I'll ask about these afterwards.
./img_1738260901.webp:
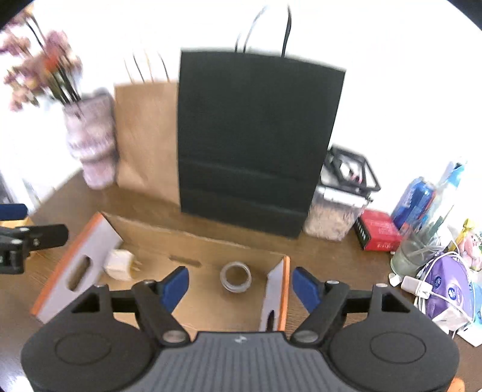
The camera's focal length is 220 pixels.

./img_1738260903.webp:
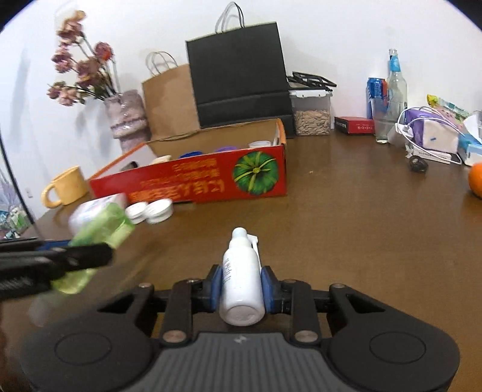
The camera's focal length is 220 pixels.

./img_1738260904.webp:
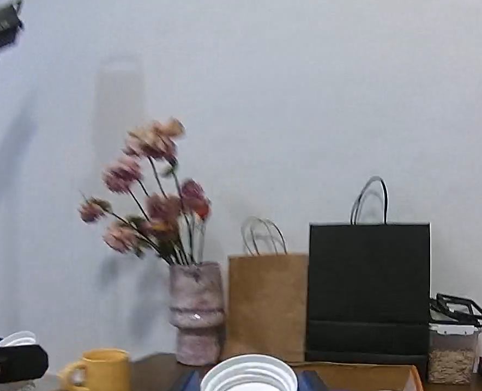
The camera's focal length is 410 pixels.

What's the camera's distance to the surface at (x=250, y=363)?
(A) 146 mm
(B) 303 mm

(A)

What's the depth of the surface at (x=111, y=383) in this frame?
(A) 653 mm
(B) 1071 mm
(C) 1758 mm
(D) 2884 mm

(A)

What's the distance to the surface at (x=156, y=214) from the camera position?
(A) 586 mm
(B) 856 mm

(B)

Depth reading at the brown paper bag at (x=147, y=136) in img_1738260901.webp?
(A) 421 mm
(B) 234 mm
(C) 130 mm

(A)

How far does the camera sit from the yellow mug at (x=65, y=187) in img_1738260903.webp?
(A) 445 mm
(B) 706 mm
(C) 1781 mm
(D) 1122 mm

(A)

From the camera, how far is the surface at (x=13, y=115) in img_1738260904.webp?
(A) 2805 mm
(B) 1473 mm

(B)

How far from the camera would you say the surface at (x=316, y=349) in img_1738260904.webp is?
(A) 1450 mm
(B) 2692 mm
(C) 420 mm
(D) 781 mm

(D)

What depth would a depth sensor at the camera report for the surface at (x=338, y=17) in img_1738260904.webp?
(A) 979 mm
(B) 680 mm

(A)

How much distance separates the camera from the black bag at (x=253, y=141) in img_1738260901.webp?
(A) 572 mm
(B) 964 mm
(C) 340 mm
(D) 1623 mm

(C)

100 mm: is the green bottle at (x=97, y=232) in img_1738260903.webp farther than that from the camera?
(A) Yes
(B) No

(A)

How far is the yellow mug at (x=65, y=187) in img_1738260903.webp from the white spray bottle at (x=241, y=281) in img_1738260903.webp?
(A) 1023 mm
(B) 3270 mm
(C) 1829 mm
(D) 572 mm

(D)

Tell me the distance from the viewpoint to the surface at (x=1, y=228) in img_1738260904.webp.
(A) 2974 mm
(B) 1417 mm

(B)

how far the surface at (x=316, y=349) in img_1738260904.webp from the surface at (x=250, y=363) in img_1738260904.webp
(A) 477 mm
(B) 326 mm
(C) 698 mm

(C)

